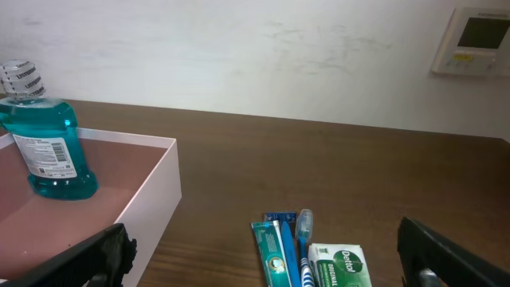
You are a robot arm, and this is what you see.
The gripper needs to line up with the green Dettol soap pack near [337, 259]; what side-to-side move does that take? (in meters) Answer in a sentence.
To line the gripper up with the green Dettol soap pack near [337, 259], it needs to move 0.082 m right.

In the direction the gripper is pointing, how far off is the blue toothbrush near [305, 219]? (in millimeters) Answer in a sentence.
Counting only the direction the gripper points, the blue toothbrush near [305, 219] is ahead of the jaw tips by 169 mm.

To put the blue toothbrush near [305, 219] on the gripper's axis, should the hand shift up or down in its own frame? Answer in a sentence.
In the gripper frame, the vertical direction toward the blue toothbrush near [305, 219] is down.

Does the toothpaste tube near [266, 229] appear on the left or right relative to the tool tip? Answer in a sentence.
The side of the gripper that the toothpaste tube near [266, 229] is on is the right.

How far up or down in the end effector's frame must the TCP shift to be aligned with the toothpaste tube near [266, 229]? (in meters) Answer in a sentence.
The TCP, moving up or down in the tool frame to center on the toothpaste tube near [266, 229], needs to go 0.150 m down.

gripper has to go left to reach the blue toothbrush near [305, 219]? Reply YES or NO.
NO

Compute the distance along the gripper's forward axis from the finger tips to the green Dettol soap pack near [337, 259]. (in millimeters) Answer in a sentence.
The approach depth from the fingertips to the green Dettol soap pack near [337, 259] is about 110 mm.

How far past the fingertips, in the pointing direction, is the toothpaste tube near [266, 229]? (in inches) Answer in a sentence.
Counting only the direction the gripper points, the toothpaste tube near [266, 229] is ahead of the jaw tips by 6.4 in.

